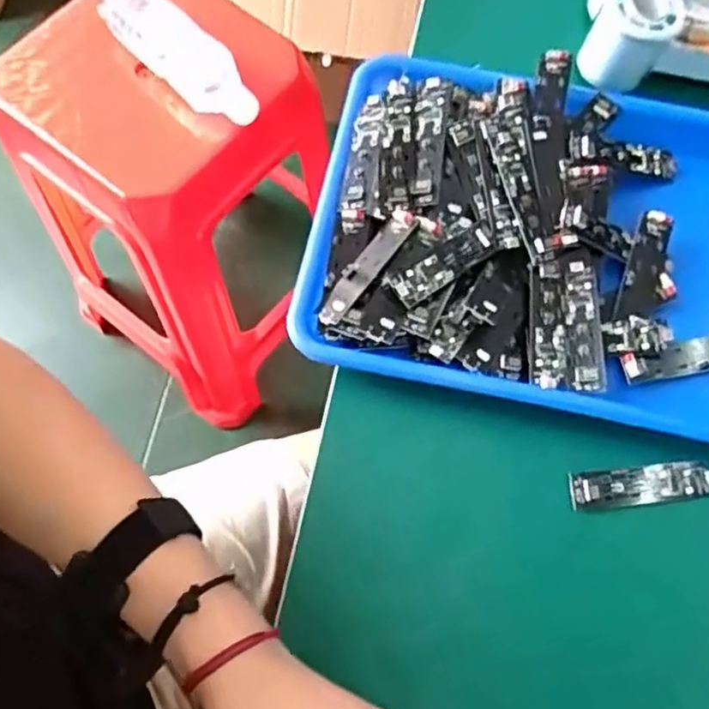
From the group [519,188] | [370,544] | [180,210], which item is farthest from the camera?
[180,210]

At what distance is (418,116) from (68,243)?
2.404ft

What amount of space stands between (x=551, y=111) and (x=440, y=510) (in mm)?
293

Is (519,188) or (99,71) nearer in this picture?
(519,188)

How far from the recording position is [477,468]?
426 millimetres

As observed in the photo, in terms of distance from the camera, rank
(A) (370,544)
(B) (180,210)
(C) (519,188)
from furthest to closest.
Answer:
(B) (180,210), (C) (519,188), (A) (370,544)

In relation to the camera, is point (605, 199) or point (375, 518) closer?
point (375, 518)

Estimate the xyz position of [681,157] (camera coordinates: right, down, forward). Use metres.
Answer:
(0.243, -0.145, 0.514)

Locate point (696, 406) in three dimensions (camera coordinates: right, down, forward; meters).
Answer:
(0.220, 0.034, 0.431)

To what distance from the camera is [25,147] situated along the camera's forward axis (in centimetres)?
81.7

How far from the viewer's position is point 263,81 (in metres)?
0.821

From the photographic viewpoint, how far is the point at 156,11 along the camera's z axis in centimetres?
81.6

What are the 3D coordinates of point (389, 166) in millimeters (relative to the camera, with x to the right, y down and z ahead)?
(24, -128, 475)

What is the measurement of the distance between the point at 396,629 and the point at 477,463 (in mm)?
115

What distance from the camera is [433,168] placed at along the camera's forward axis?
0.473 meters

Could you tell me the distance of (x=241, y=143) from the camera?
2.544 feet

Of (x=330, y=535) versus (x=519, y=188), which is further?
(x=519, y=188)

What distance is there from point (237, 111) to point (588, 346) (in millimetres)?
504

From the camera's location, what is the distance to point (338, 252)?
0.461m

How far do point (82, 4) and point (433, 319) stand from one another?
26.27 inches

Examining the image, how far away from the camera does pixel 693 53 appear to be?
0.517 m

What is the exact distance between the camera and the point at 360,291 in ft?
1.452

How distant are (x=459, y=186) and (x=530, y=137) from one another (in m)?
0.059
